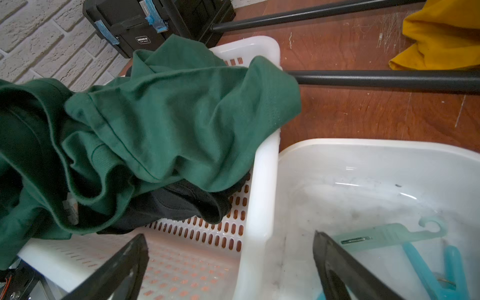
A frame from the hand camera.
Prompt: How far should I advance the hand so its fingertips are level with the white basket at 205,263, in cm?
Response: 4.8 cm

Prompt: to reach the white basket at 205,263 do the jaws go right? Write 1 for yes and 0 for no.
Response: 0

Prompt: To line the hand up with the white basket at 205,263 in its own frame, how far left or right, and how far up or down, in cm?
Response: left: 2.9 cm / down: 9.8 cm

